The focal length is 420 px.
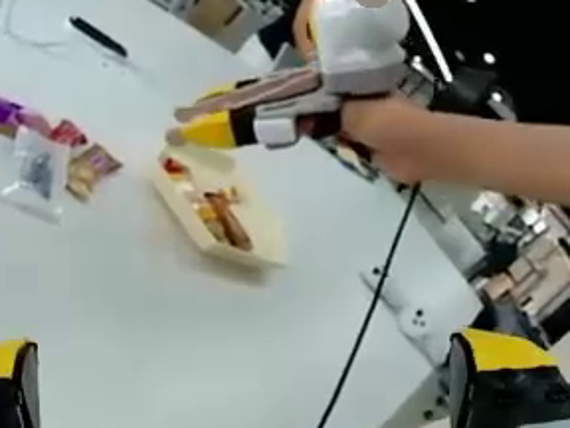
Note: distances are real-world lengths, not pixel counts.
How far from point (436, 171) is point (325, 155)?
3.441 ft

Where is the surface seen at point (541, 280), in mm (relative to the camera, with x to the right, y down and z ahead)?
(3763, 1110, 5309)

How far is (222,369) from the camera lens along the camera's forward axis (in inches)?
13.73

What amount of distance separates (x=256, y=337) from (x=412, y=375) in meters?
0.37

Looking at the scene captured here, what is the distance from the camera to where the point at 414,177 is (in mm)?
350

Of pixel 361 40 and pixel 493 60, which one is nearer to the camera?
pixel 361 40

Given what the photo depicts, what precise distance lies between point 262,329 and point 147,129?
306mm

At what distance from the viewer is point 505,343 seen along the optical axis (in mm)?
102

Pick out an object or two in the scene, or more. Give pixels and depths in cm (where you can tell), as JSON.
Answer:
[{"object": "container", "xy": [256, 238], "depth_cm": 54.4}, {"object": "black cable", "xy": [355, 351]}]

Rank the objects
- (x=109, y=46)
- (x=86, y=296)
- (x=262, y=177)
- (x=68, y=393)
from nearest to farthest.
(x=68, y=393) < (x=86, y=296) < (x=109, y=46) < (x=262, y=177)

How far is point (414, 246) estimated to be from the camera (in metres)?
1.40

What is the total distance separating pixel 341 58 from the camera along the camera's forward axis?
297 mm

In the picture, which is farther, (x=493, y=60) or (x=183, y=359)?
(x=493, y=60)

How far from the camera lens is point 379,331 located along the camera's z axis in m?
0.67

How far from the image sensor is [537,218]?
17.310ft

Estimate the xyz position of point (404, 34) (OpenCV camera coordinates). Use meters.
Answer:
(0.093, -0.130, 0.285)

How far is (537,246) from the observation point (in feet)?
17.43

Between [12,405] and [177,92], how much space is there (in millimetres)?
723
